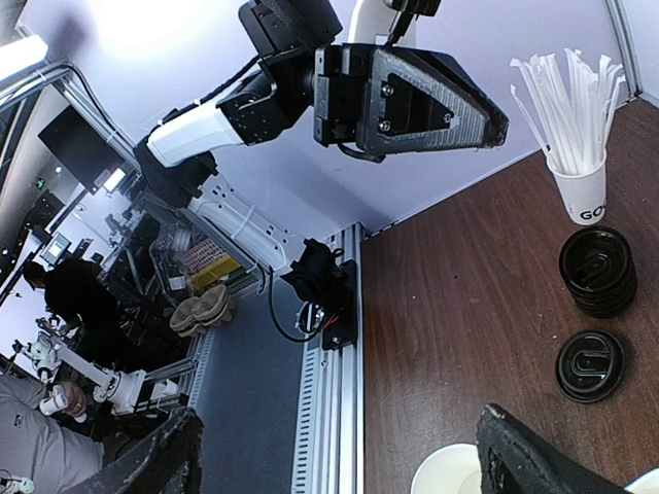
Q1. I need the approach-axis distance from the fingertips to the lid at (x=591, y=359). (Unit: cm) Round it. Return JSON.
A1. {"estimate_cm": 17}

Q2. Which side would I find the lid at (x=591, y=359) on relative to my fingers, left or right? Return JSON.
A2. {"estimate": "right"}

